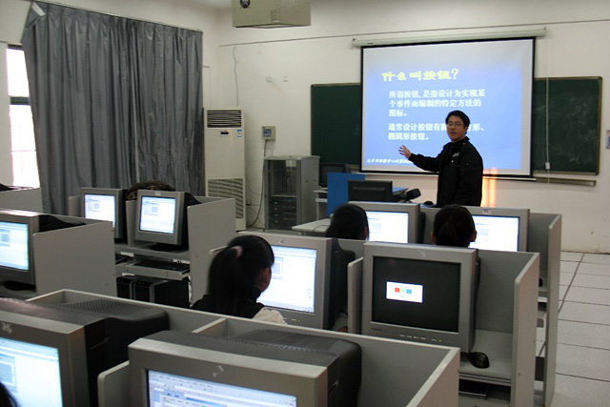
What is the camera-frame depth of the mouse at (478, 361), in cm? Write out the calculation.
Edge pixels: (468, 360), (489, 360)
Real span across the view ≈ 8.4 cm
Span in the image = 489 - 468 = 21 px
Focal length ≈ 590 px
Depth = focal length · real span / span in the image = 590 · 8.4 / 21 = 236.0 cm
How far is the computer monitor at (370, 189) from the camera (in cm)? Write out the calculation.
Edge pixels: (347, 190), (393, 191)
Real span across the view ≈ 37.9 cm
Span in the image = √((393 - 347)² + (191 - 190)²) = 46 px
Depth = focal length · real span / span in the image = 590 · 37.9 / 46 = 486.1 cm
